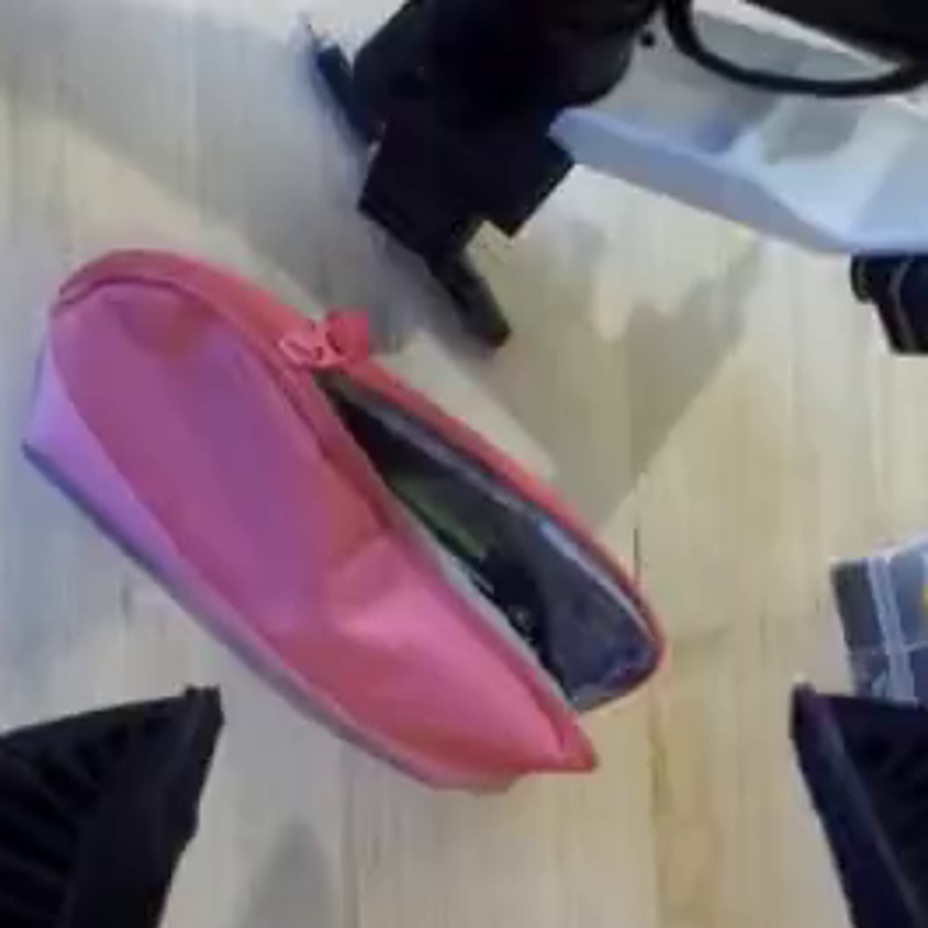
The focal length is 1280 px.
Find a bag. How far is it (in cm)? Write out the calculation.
Location: (351, 537)
Edges: (74, 278), (593, 758)
Size in the image = √((593 − 74)² + (758 − 278)²) = 707 px
Actual size ≈ 22.8 cm
Distance = focal length × actual size ÷ size in the image = 1280 × 22.8 ÷ 707 = 41.3 cm
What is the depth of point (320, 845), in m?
0.47
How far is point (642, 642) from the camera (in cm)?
43.5
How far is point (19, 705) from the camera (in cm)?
42.2
